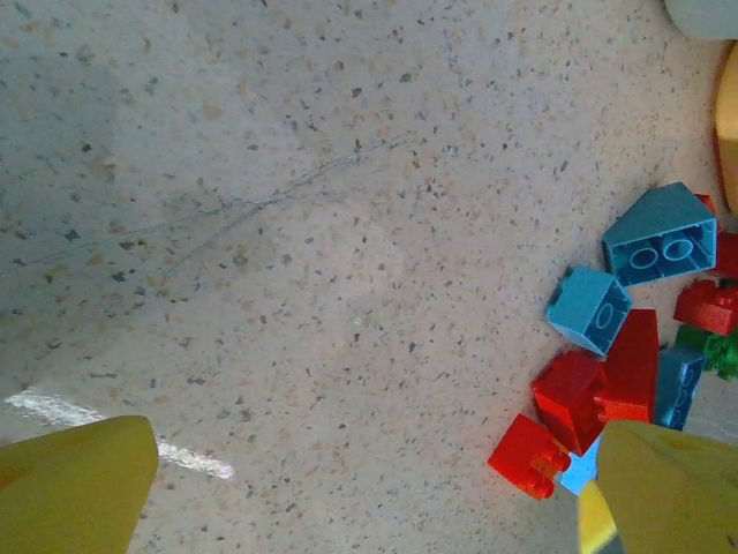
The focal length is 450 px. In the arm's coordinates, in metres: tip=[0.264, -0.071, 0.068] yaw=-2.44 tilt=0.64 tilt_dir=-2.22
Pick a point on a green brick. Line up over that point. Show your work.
Green brick: at (721, 346)
Going straight down, the gripper lands at: (264, 336)
Error right in the image ~ 0.335 m
Error up in the image ~ -0.096 m
Image right, in the arm's axes = (cos(yaw), sin(yaw)) = (cos(-2.44), sin(-2.44)) = (-0.764, -0.645)
Image up, in the arm's axes = (-sin(yaw), cos(yaw)) = (0.645, -0.764)
Move = error right * image right + error up * image up = 0.335 * (-0.764, -0.645) + (-0.096) * (0.645, -0.764) = (-0.318, -0.143) m
Goal = tip + move = (0.264, -0.071) + (-0.318, -0.143) = (-0.054, -0.214) m
Distance to move = sqrt((-0.318)**2 + (-0.143)**2) = 0.349 m
Lined up already (within 0.02 m)? 0.349 >= 0.02, so no
